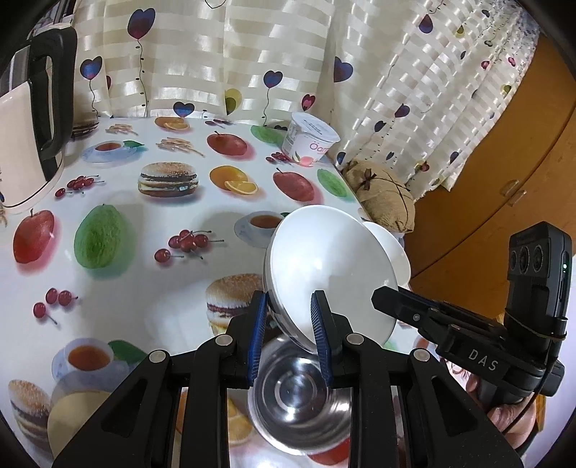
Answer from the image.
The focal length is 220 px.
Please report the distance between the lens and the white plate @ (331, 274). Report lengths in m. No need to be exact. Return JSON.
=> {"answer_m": 0.19}
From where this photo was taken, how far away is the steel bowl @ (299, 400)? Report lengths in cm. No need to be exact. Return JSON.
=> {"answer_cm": 19}
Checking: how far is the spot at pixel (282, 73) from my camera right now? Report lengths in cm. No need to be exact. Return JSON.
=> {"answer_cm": 38}
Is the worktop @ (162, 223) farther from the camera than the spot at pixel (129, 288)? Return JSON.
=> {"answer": true}
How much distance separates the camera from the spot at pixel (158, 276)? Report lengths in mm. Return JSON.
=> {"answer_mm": 207}
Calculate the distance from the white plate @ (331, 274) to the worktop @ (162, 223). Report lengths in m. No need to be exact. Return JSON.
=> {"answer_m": 0.21}
